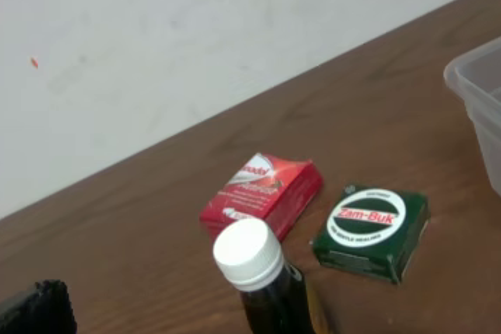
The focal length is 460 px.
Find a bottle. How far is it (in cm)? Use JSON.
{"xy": [291, 326], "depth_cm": 22.1}
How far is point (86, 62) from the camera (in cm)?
59.2
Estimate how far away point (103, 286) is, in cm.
42.9
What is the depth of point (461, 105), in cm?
42.8
